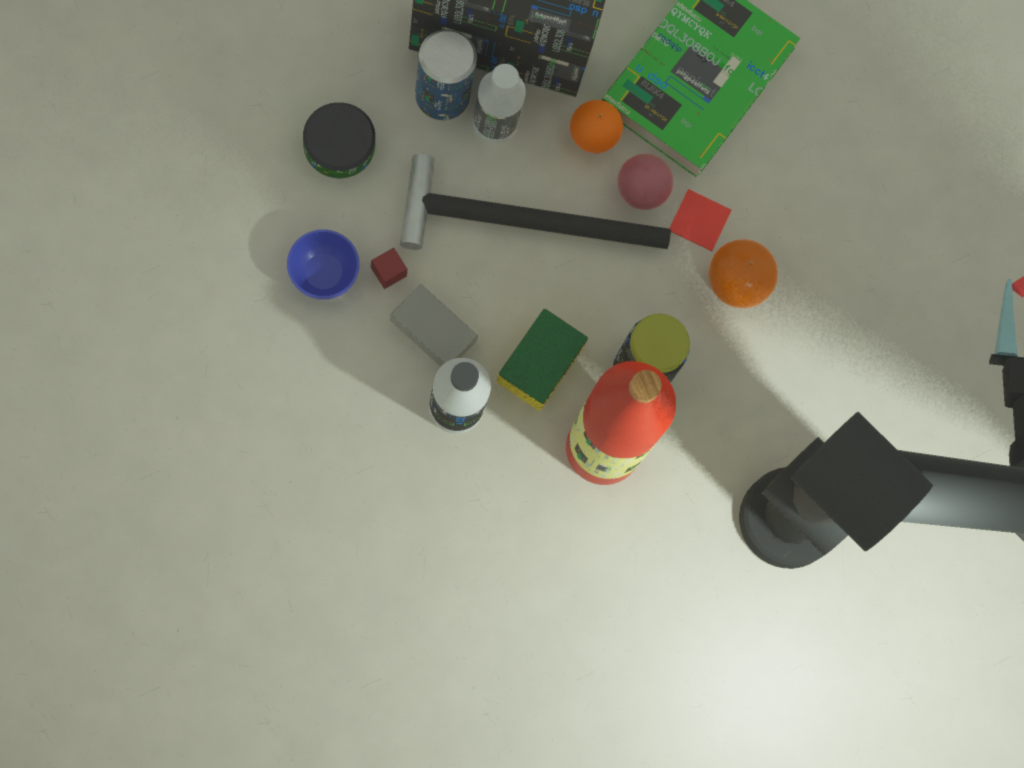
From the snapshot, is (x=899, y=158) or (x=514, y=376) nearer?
(x=514, y=376)

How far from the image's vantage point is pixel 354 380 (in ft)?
7.131

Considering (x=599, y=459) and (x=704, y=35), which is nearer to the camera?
(x=599, y=459)

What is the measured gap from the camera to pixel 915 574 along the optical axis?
7.153ft

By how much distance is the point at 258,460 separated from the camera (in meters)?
2.142

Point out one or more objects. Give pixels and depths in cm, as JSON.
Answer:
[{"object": "can", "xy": [339, 140], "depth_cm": 220.4}, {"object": "block", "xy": [389, 268], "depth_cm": 217.7}]

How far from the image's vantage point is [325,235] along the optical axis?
7.171 feet

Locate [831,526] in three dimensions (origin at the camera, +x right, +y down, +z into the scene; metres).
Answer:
(0.336, 0.150, 1.986)

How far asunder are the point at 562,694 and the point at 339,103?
732 mm

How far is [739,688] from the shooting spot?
6.990ft

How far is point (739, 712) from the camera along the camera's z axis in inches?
83.63

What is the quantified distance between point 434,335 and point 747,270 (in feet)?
1.205

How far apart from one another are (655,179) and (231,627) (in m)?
0.705

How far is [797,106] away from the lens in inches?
90.74

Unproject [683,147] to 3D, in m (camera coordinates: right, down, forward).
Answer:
(0.204, -0.281, 2.246)

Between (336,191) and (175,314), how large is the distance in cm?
23.9

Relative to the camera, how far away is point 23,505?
210.6 cm
